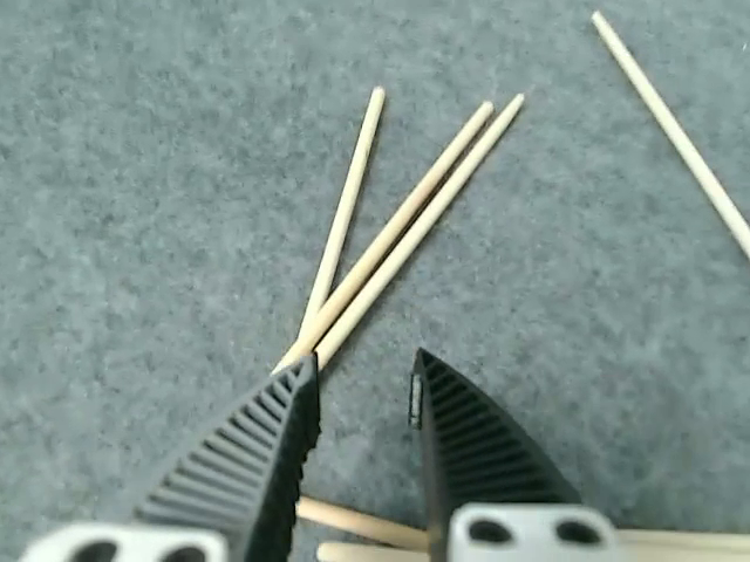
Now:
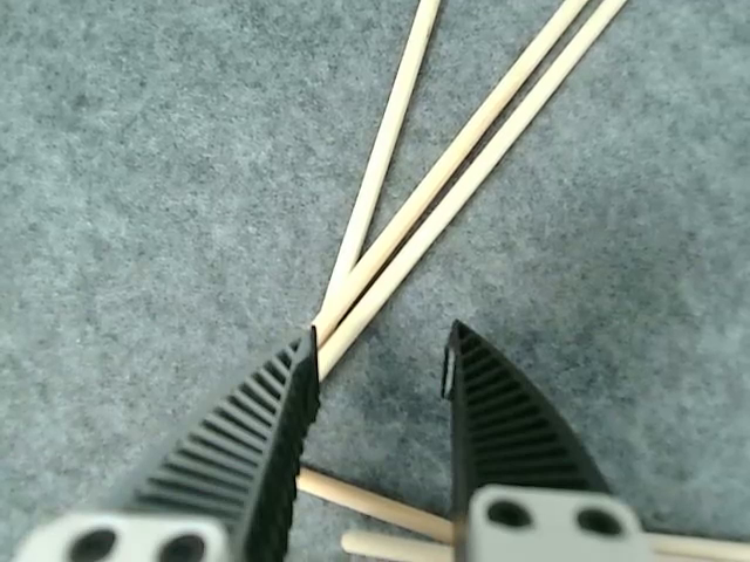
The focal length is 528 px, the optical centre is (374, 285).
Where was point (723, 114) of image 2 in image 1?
[599, 188]
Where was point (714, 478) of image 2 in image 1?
[668, 473]
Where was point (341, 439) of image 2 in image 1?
[317, 463]
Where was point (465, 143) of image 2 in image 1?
[404, 220]
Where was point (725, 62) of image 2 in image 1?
[591, 156]
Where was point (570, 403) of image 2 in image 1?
[521, 414]
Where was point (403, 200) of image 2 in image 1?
[360, 265]
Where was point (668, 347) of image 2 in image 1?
[598, 360]
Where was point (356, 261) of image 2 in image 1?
[324, 312]
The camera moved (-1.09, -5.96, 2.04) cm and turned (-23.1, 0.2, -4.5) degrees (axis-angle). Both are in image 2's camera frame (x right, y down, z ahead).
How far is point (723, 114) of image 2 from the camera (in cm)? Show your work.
Match in image 1: (599, 188)
Lens distortion: small
Corrected for the turn = (599, 188) rotated by (23.1, -0.2, 4.5) degrees = (652, -41)
Parallax in y = -41 - 114 = -155 px
Pixels from centre = -41 - 285 = -326 px
Depth = (focal length * move down - pixels from centre * move ahead) / parallax = (528 * (-5.96) - (-326) * 2.04) / (-155) = (-3146.88 - (-665.04)) / (-155) = -2481.84 / (-155) = 16.0 cm
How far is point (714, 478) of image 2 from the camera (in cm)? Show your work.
Match in image 1: (668, 473)
Lens distortion: small
Corrected for the turn = (668, 473) rotated by (23.1, -0.2, 4.5) degrees = (640, 273)
Parallax in y = 273 - 478 = -205 px
Pixels from centre = 273 - 285 = -12 px
Depth = (focal length * move down - pixels from centre * move ahead) / parallax = (528 * (-5.96) - (-12) * 2.04) / (-205) = (-3146.88 - (-24.48)) / (-205) = -3122.4 / (-205) = 15.2 cm
